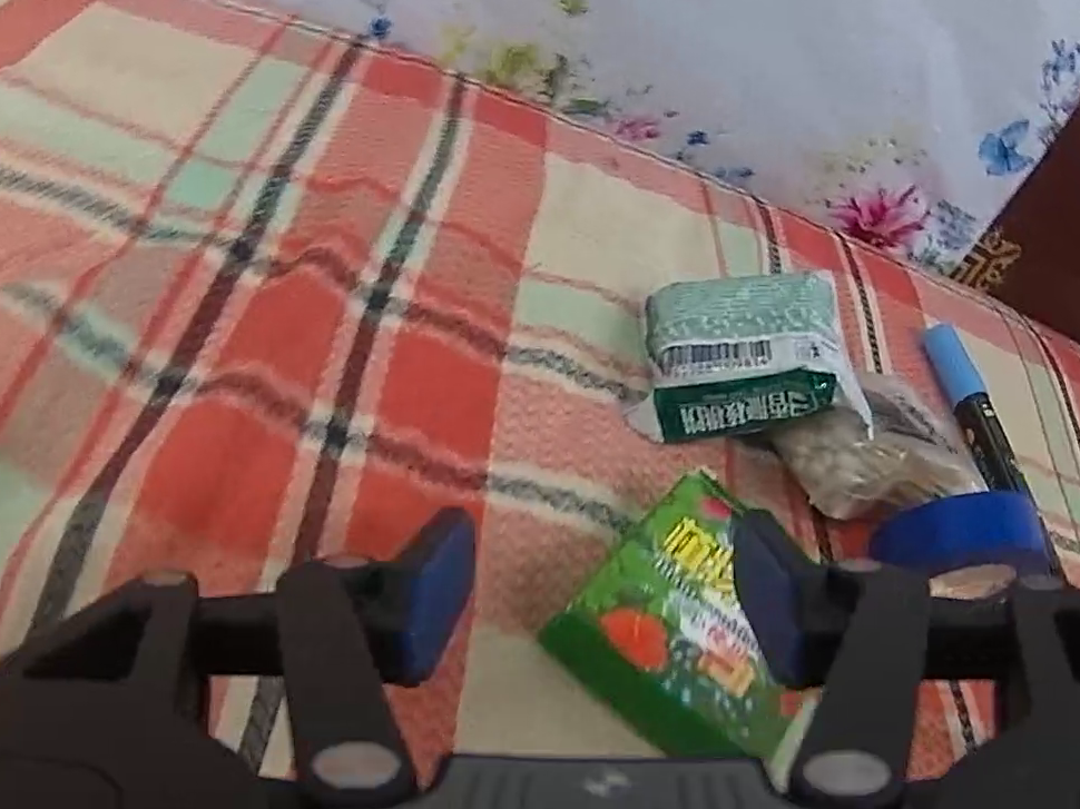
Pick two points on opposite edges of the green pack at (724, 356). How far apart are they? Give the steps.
True size ≈ 5.6 cm
Endpoints: (650, 363), (844, 347)
Size in the image = sqrt((844 - 650)^2 + (363 - 347)^2) = 195 px
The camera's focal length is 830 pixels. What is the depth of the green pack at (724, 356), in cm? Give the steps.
Distance from the camera = focal length * true size / size in the image = 830 * 5.6 / 195 = 23.8 cm
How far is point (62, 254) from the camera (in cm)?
17.9
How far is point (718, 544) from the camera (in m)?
0.20
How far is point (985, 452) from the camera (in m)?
0.31
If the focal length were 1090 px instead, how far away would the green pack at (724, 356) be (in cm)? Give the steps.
Distance from the camera = focal length * true size / size in the image = 1090 * 5.6 / 195 = 31.3 cm
